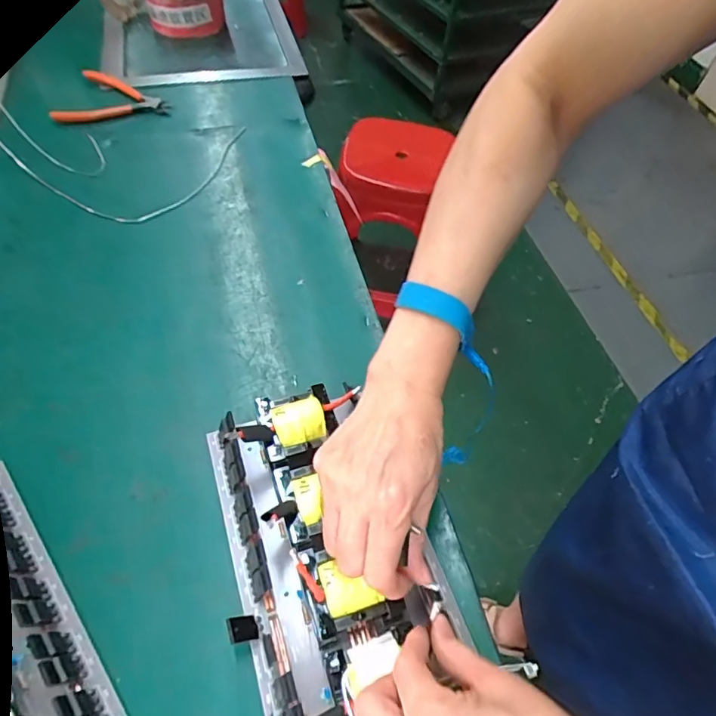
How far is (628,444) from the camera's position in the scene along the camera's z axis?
0.518 meters

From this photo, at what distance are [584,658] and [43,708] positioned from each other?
0.637m

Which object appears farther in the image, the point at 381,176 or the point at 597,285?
the point at 597,285

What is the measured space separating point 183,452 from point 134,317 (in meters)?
0.161

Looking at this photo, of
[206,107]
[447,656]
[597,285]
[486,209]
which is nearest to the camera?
[447,656]

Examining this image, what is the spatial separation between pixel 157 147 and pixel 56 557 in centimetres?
50.4

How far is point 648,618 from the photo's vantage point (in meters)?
0.512

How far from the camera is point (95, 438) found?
417 mm

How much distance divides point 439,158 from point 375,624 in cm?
121.2

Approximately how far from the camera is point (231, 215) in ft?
1.940

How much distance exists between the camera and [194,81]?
76.0 cm

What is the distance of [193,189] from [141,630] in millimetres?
470

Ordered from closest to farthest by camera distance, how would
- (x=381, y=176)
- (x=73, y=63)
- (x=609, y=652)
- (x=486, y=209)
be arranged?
(x=486, y=209) < (x=609, y=652) < (x=73, y=63) < (x=381, y=176)

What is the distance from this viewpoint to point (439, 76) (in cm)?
227.2

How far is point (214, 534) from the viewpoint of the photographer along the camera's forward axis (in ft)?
1.257

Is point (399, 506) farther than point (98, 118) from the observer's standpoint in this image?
No

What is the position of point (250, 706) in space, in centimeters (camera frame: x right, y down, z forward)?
(-6.8, 22.2, 32.8)

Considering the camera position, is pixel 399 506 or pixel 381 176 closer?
pixel 399 506

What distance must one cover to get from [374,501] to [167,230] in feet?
1.420

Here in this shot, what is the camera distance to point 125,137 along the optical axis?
2.192ft

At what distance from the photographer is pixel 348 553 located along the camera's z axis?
0.968 feet

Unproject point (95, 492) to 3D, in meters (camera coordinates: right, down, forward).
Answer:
(-0.199, 0.102, 0.392)

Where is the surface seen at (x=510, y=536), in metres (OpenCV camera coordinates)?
(0.350, 0.411, 1.189)
